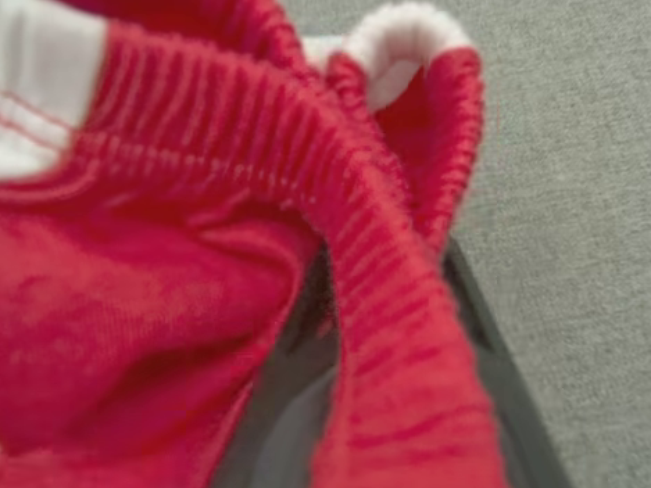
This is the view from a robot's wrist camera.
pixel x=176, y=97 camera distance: 3.1 inches
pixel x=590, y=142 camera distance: 7.0 inches
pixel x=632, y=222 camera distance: 6.5 inches
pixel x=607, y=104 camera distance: 7.3 inches
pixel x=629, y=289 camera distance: 6.2 inches
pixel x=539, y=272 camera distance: 6.4 inches
